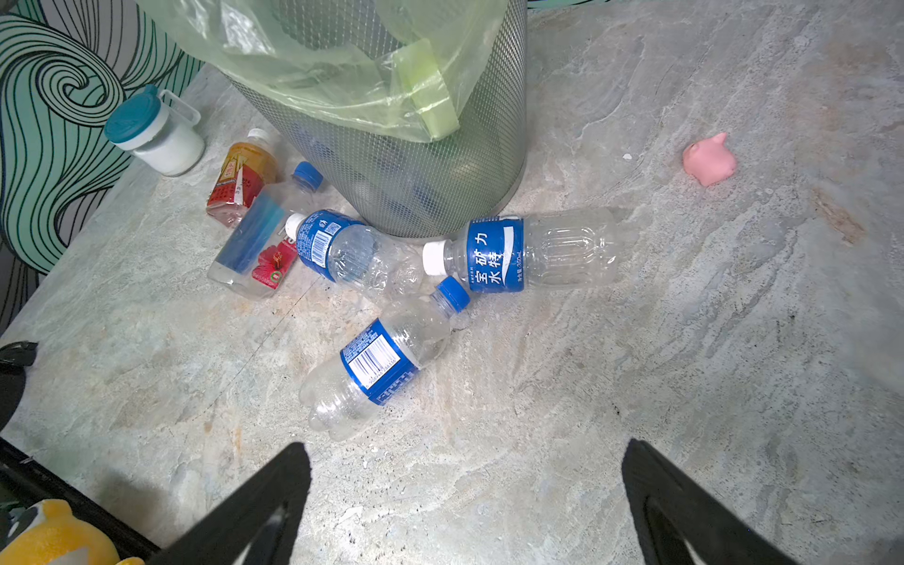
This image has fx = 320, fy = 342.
Is this statement false or true: the blue-capped bottle at <350, 385> is not to the right of the teal lid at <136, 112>?
=> false
If you flipped this picture across its horizontal axis, on which side of the teal lid would the toppled blue-labelled bottle at <356, 255> be: left or right?
=> right
If the blue-capped bottle at <350, 385> and the teal lid were lined up directly in front of the lens without changing how far each is from it, which would be at least partly hidden, the blue-capped bottle at <350, 385> or the teal lid?
=> the teal lid
